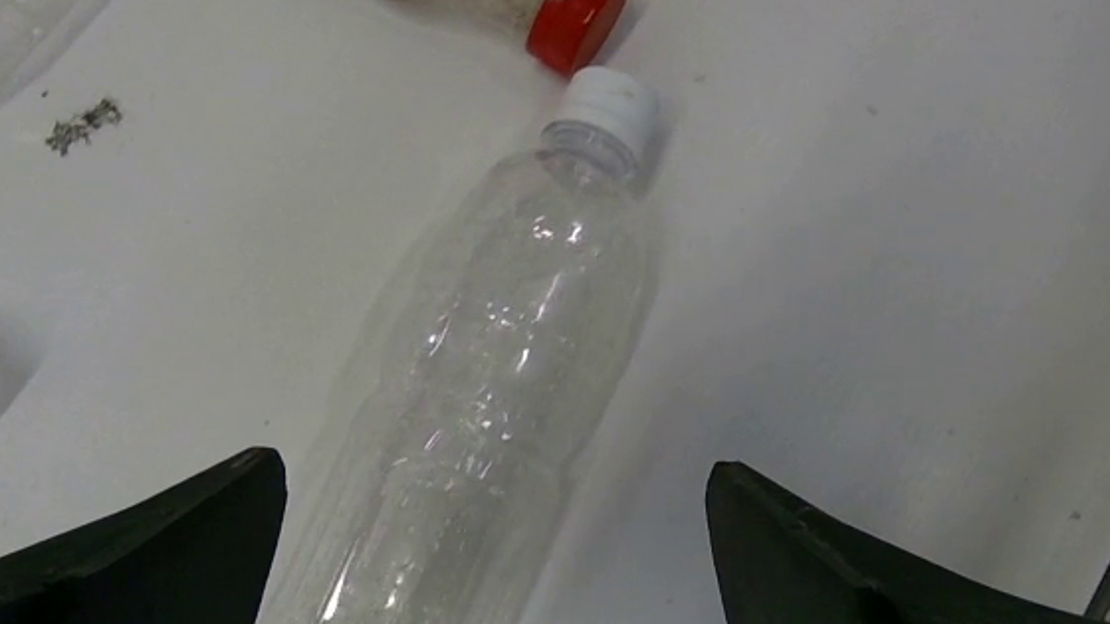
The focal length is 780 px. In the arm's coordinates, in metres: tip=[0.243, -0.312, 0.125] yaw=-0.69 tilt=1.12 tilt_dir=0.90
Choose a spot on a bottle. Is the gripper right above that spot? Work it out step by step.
Bottle: pixel (389, 621)
Going straight down, the gripper lands at: (523, 518)
Gap right in the image ≈ -0.044 m
Gap up in the image ≈ -0.033 m
Image right, in the arm's axes = (cos(yaw), sin(yaw)) = (cos(-0.69), sin(-0.69)) = (0.771, -0.637)
Image up, in the arm's axes = (-sin(yaw), cos(yaw)) = (0.637, 0.771)
Move = gap right × image right + gap up × image up = -0.044 × (0.771, -0.637) + (-0.033) × (0.637, 0.771) = (-0.055, 0.003) m
New position = tip + move = (0.243, -0.312) + (-0.055, 0.003) = (0.188, -0.309) m
Distance to move = √((-0.055)² + 0.003²) = 0.055 m
Lined up (within 0.02 m)? 0.055 ≥ 0.02, so no
